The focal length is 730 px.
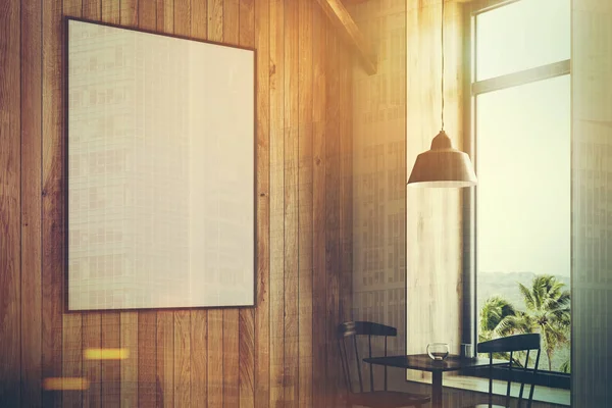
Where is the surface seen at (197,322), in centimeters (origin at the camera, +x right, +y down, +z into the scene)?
(-58, 63, 385)

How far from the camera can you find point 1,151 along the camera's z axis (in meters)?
3.32

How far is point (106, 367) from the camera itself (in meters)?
3.55

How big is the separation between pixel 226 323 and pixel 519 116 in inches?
75.1

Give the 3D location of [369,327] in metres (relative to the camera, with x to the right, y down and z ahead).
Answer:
(0.36, 0.70, 4.12)

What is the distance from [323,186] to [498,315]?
1.26 meters

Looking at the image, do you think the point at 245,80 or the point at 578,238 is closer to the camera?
the point at 578,238

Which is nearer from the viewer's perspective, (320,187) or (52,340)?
(52,340)

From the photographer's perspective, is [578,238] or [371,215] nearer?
[578,238]

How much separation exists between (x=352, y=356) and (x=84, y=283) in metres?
1.66

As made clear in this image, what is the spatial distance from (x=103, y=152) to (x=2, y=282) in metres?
0.78

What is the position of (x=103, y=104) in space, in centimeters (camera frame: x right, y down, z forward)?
(-101, -50, 362)

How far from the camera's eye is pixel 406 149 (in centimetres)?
411

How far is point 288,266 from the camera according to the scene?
420 centimetres

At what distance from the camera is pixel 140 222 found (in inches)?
146

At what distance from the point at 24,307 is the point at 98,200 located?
0.61 meters

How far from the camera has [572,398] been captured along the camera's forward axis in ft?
10.2

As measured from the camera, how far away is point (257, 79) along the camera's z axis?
163 inches

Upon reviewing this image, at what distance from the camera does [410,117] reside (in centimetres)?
414

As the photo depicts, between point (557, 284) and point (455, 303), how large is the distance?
755 mm

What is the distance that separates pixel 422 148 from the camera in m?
4.18
